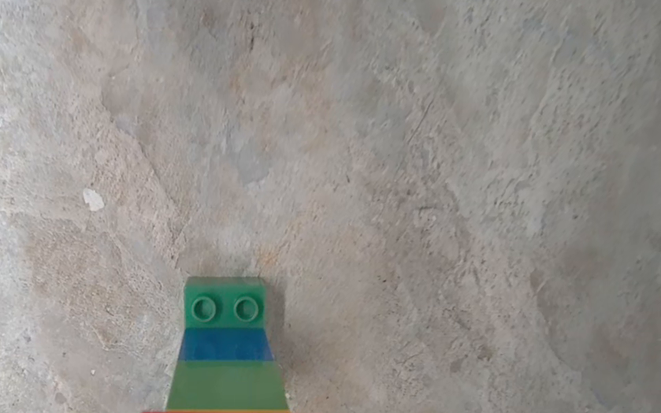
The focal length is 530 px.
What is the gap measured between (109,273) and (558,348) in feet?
0.649

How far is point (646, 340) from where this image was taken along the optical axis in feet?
0.844

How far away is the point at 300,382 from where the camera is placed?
0.746ft

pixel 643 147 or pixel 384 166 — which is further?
pixel 643 147

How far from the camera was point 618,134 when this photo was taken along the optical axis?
24.7cm

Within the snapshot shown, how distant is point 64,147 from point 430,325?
16.7 centimetres

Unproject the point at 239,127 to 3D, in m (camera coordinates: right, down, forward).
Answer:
(-0.037, -0.028, 0.216)

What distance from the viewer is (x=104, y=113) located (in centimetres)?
20.5

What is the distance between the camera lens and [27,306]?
0.201m

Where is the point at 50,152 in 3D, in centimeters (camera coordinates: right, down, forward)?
(-11.2, -2.0, 20.1)

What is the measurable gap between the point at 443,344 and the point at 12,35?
0.688 feet

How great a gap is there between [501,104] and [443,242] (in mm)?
53

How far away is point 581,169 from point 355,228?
0.093 meters

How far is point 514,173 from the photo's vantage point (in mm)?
239

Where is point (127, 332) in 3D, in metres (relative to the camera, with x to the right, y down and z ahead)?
(-0.087, 0.049, 0.210)

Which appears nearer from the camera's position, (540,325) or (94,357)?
(94,357)

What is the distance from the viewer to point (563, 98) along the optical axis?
241mm

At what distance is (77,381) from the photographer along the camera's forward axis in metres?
0.207

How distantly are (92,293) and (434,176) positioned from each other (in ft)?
0.485

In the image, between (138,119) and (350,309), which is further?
(350,309)

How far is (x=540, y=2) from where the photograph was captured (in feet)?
0.777

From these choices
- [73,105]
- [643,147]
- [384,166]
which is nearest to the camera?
[73,105]

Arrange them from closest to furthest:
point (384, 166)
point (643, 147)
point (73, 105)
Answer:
point (73, 105)
point (384, 166)
point (643, 147)
